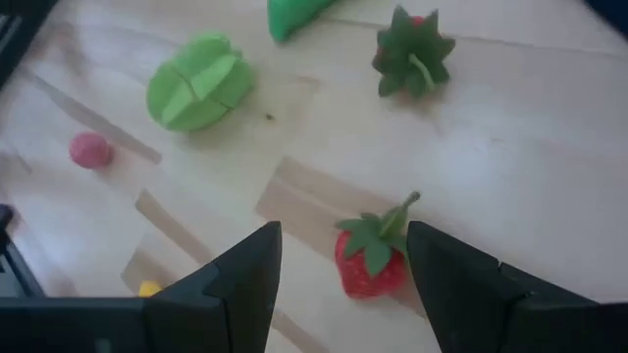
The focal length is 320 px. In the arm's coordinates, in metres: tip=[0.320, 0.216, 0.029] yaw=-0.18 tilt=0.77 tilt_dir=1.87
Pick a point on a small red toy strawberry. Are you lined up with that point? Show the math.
Small red toy strawberry: pixel (371, 261)
Where the gripper would land if it went straight down: (361, 238)
Offset right in the picture ≈ 0.005 m
Offset up in the picture ≈ -0.009 m
Picture right, in the arm's axes = (cos(yaw), sin(yaw)) = (cos(-0.18), sin(-0.18)) = (0.984, -0.179)
Picture up, in the arm's axes = (-sin(yaw), cos(yaw)) = (0.179, 0.984)
Move = offset right × picture right + offset up × picture up = 0.005 × (0.984, -0.179) + (-0.009) × (0.179, 0.984) = (0.003, -0.010) m
New position = tip + move = (0.320, 0.216) + (0.003, -0.010) = (0.323, 0.206) m
Distance to move = √(0.003² + (-0.010)²) = 0.010 m
Lined up (within 0.02 m)? 0.010 < 0.02, so yes
